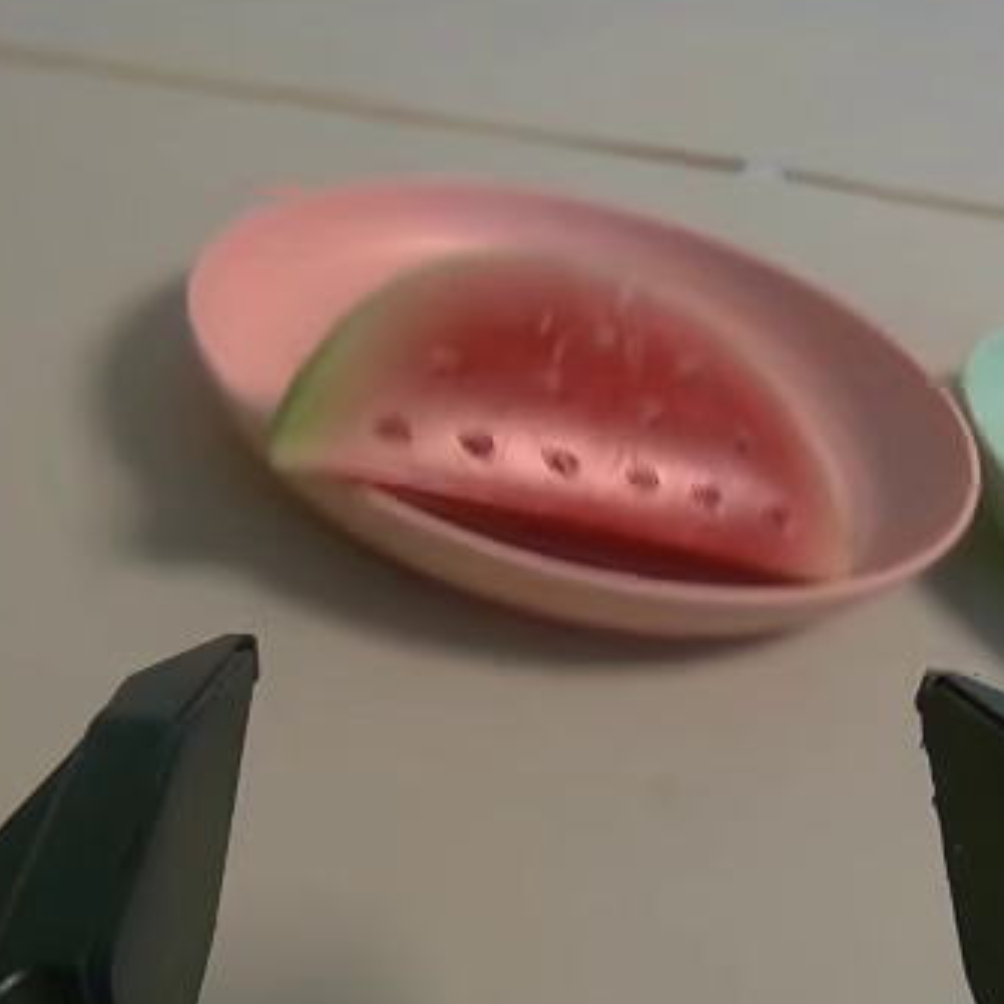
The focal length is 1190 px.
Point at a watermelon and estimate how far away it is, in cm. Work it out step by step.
Pixel: (542, 401)
Opposite edges: (330, 338), (825, 486)
Size in the image = √((825 - 330)² + (486 - 338)²) = 517 px
Physical size ≈ 10.6 cm
Depth = focal length × physical size / size in the image = 1190 × 10.6 / 517 = 24.4 cm
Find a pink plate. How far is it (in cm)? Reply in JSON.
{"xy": [296, 266], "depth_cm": 28.9}
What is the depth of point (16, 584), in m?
0.22
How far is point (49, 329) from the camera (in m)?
0.28
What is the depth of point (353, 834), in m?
0.19
